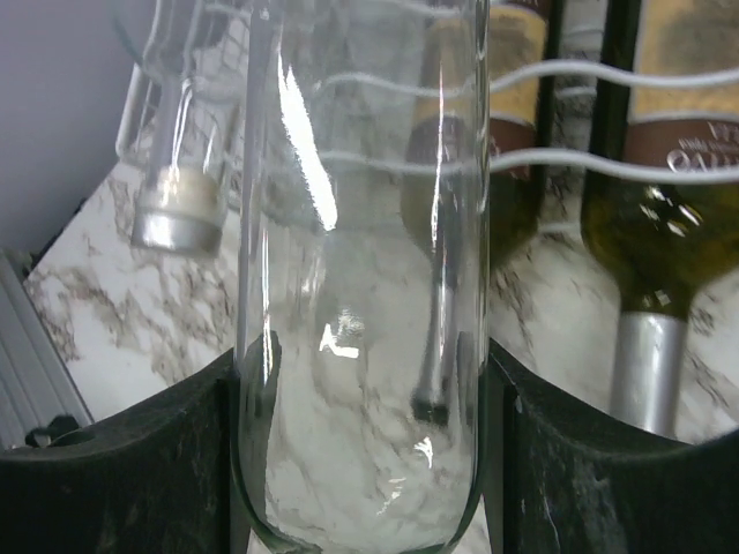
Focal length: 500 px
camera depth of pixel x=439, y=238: 11.4 cm.
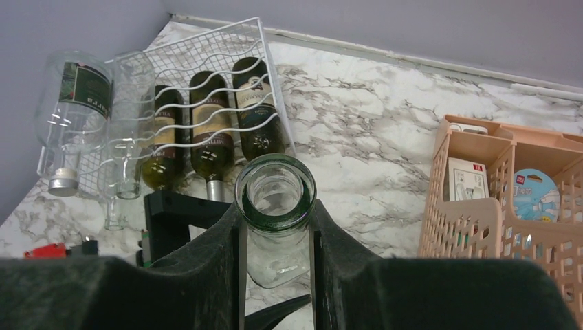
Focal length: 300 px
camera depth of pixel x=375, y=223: 46.4 cm.
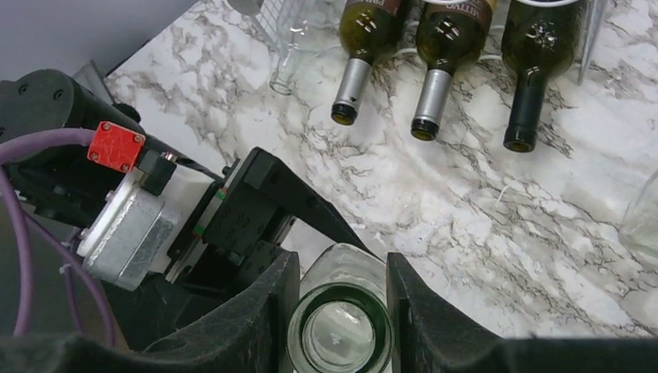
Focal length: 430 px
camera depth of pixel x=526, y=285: 38.7 cm.
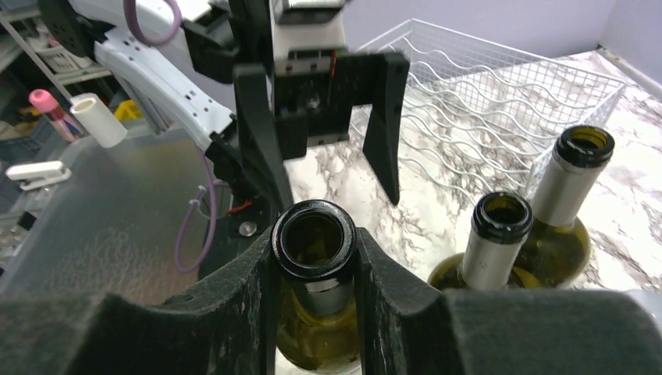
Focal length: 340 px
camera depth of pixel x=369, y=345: 8.8 cm.
